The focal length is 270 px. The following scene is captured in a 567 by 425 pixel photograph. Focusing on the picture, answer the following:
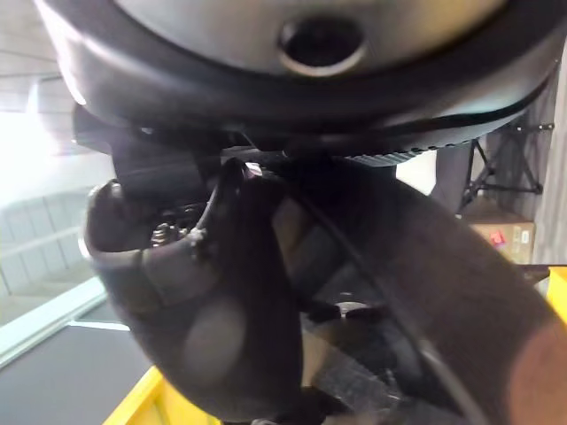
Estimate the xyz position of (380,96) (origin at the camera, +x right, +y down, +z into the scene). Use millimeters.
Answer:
(18, -24, 53)

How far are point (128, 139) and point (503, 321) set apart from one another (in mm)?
104

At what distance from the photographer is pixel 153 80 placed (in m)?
0.049

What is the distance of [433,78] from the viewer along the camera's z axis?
0.051 m

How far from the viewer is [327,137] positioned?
0.060m

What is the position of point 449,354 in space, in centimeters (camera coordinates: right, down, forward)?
(4.0, 3.4, 6.6)

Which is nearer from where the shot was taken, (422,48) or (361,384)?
(422,48)

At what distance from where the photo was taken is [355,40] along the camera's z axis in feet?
0.153

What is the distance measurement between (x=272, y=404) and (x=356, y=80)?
0.294ft

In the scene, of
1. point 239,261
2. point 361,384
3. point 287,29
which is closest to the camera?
point 287,29

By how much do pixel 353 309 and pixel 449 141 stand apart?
0.177 ft

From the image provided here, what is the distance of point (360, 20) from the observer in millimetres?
44

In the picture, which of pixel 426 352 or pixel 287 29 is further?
pixel 426 352

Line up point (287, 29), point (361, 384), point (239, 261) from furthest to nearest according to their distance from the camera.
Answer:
point (361, 384)
point (239, 261)
point (287, 29)

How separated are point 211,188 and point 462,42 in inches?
2.32

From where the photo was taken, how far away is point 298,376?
3.37 inches

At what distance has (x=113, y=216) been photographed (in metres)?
0.067

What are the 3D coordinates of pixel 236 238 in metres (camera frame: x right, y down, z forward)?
(-0.013, 0.005, 0.066)

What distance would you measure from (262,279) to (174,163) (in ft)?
0.122

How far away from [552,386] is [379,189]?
0.210 feet

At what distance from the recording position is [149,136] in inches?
2.50

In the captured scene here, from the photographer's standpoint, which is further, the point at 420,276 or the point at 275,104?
the point at 420,276

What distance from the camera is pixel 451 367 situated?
0.066m
